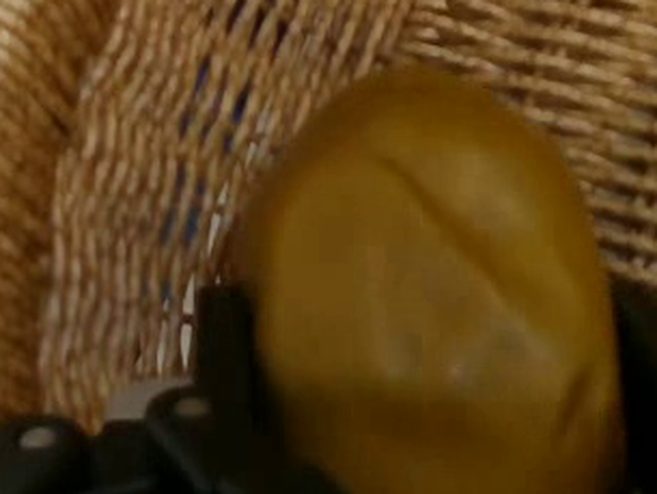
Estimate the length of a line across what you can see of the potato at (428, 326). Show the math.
Real size ~ 4.4 cm
Edge pixels: (267, 378), (606, 270)
Size in the image = sqrt((606 - 267)**2 + (378 - 270)**2) = 356 px
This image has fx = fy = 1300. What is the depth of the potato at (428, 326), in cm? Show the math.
Distance = focal length * real size / size in the image = 1300 * 4.4 / 356 = 16.1 cm
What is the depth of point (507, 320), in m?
0.15
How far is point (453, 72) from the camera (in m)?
0.24
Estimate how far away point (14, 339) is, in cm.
18.6
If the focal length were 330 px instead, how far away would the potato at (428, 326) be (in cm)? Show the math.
Distance = focal length * real size / size in the image = 330 * 4.4 / 356 = 4.1 cm
